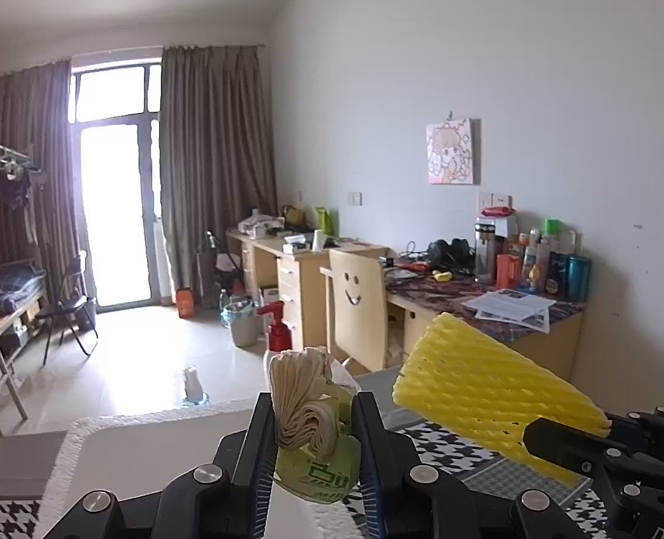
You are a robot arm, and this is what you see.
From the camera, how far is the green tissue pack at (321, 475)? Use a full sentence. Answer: As far as I can tell, the green tissue pack at (321, 475) is 9.2 centimeters from the camera.
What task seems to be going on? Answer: Handling a green packet and yellow foam netting
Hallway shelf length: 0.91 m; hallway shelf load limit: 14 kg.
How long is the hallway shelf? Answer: 0.91 m
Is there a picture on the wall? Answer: Yes, a small picture hangs on the wall above the desk.
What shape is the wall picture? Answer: The wall picture is roughly square.
